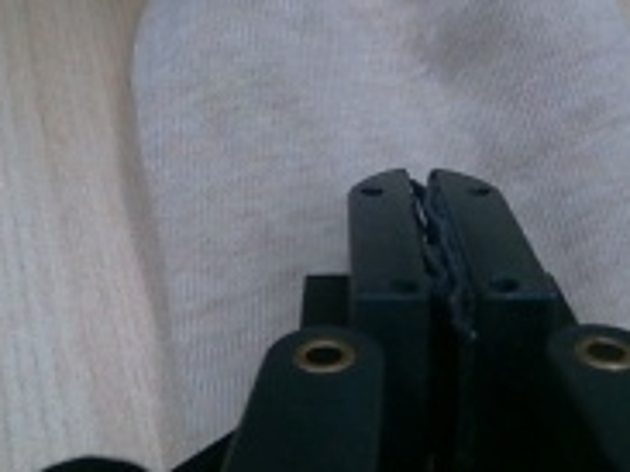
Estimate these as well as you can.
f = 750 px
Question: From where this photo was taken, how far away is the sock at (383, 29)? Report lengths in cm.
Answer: Somewhere near 11.9 cm.

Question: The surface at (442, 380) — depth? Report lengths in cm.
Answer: Around 7.5 cm.

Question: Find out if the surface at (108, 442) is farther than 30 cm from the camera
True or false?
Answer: False

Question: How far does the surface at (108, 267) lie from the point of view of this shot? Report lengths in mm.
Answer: Somewhere near 119 mm.

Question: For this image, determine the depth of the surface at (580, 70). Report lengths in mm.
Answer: I'd say 99 mm.

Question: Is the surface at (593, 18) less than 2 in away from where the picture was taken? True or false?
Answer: False

